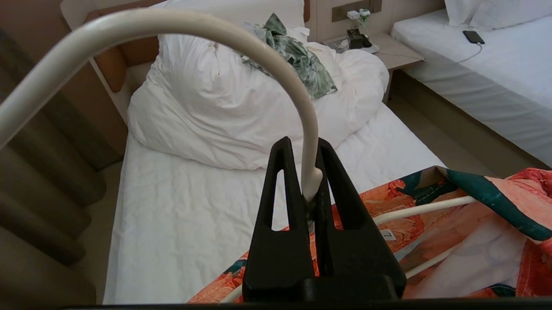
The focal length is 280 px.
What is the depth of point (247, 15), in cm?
140.8
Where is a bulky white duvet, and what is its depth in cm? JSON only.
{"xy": [216, 108], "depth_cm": 96.4}
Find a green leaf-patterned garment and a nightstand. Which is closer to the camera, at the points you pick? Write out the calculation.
Green leaf-patterned garment: pixel (301, 60), depth: about 98.2 cm
Nightstand: pixel (388, 47), depth: about 186.8 cm
Depths: 98.2 < 186.8
Closer to the camera: green leaf-patterned garment
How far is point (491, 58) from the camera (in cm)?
144.5
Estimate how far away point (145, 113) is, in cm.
114.0
